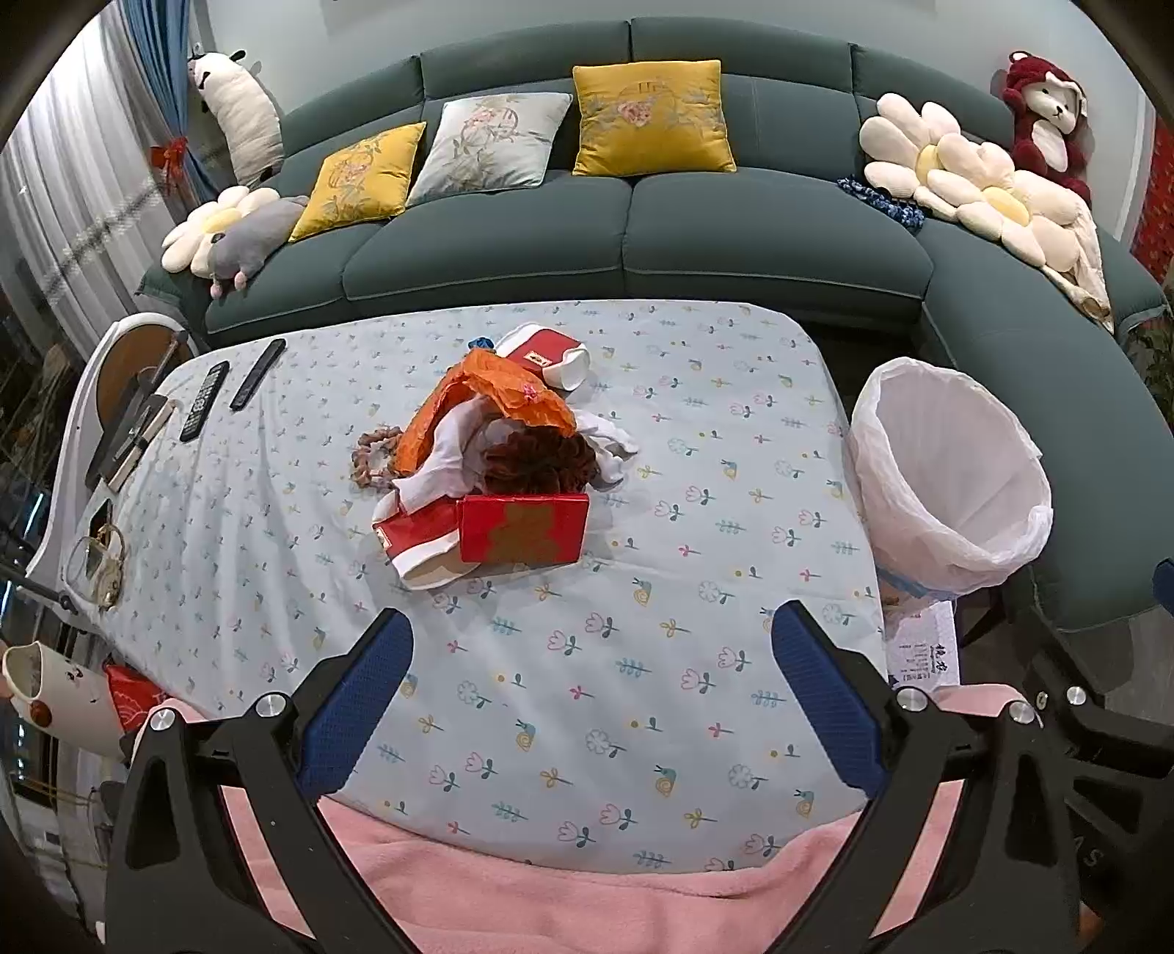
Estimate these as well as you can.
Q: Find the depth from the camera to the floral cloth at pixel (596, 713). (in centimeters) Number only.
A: 27.6
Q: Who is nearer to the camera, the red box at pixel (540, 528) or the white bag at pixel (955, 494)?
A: red box
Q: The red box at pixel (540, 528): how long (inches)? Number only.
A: 3.6
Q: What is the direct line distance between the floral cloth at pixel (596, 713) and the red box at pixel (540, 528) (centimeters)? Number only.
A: 14.0
